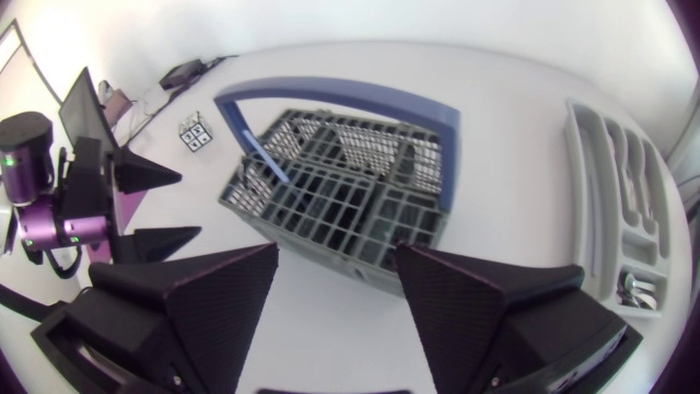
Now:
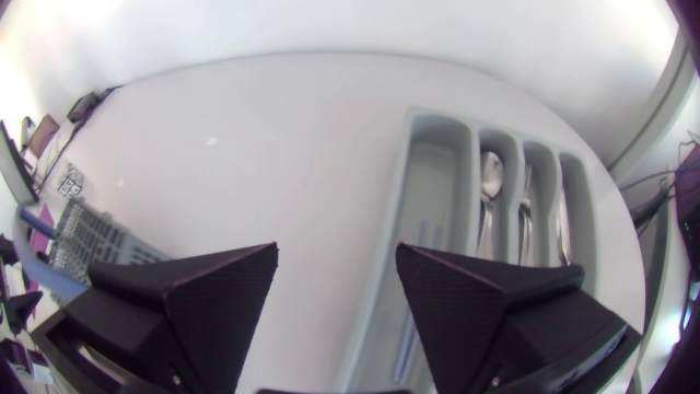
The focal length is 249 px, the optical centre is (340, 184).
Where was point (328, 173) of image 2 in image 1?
[525, 136]
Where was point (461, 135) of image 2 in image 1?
[594, 120]
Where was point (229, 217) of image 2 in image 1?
[462, 159]
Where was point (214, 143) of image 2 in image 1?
hidden
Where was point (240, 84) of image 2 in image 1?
[416, 63]
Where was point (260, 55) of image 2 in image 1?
[419, 43]
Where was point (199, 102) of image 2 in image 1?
[377, 70]
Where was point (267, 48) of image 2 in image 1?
[425, 38]
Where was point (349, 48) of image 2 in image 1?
[495, 50]
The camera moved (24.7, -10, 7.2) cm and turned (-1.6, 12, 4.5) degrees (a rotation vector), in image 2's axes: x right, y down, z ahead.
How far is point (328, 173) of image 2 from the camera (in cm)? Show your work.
In image 1: (525, 136)
Lens distortion: too large to triangulate
Estimated depth ≈ 31.6 cm
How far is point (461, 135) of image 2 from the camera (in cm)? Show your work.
In image 1: (594, 120)
Lens distortion: too large to triangulate
Estimated depth ≈ 27.8 cm
